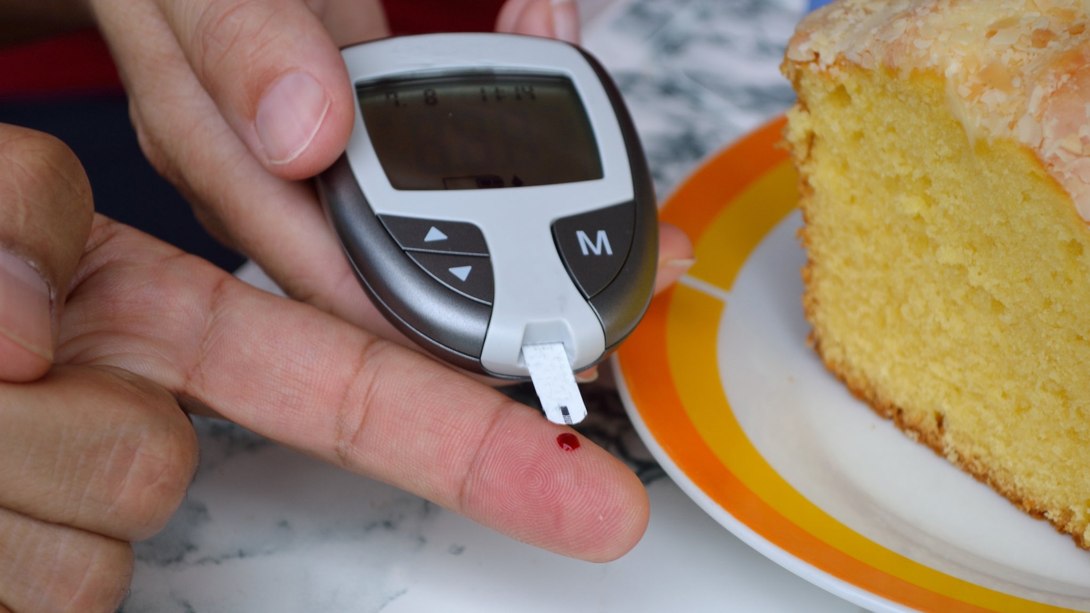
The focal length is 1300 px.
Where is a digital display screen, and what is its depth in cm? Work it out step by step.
Location: (479, 132)
Endpoints: (365, 123), (594, 139)
Span in pixels = sqrt((594 - 365)**2 + (139 - 123)**2) = 230 px
Real span ~ 3.9 cm
Depth = focal length * real span / span in pixels = 1300 * 3.9 / 230 = 22.0 cm
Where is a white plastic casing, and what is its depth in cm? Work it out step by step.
Location: (504, 211)
Endpoints: (438, 37), (579, 368)
Span in pixels = sqrt((579 - 438)**2 + (368 - 37)**2) = 360 px
Real span ~ 5.8 cm
Depth = focal length * real span / span in pixels = 1300 * 5.8 / 360 = 20.9 cm
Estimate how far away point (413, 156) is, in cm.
21.6
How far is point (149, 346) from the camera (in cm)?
19.6
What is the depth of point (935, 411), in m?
0.229
